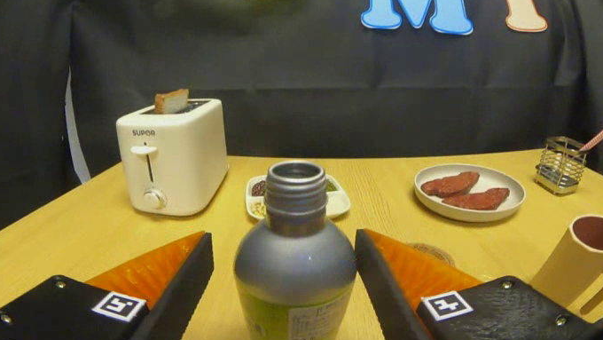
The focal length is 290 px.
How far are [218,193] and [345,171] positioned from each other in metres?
0.24

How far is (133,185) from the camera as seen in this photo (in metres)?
0.36

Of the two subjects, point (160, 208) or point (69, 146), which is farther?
point (69, 146)

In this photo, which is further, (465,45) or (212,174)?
(465,45)

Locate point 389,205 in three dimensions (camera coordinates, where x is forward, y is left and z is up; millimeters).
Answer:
(426, -133, -65)

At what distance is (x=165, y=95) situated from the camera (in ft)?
1.31

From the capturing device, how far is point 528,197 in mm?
392

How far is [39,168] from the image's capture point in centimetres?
57.8

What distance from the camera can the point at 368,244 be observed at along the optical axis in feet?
0.46

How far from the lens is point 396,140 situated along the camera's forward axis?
718 mm

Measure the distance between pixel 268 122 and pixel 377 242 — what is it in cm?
59.1

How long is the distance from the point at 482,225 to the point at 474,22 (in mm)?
661

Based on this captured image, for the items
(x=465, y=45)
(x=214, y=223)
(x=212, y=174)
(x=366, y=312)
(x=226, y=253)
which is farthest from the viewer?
(x=465, y=45)

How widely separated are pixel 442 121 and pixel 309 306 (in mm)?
724

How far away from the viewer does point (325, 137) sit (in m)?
0.71

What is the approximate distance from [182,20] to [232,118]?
0.32m

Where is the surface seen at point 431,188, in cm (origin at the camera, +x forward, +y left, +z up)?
(43.9, -20.9, -4.1)

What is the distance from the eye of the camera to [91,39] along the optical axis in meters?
0.59

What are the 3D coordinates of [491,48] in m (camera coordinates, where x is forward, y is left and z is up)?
(0.637, -0.561, 0.368)

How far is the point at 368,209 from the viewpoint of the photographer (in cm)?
42.1

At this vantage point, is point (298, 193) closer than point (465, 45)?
Yes

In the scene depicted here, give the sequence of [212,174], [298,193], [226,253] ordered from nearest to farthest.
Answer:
[298,193] < [226,253] < [212,174]

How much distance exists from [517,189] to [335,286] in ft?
1.42
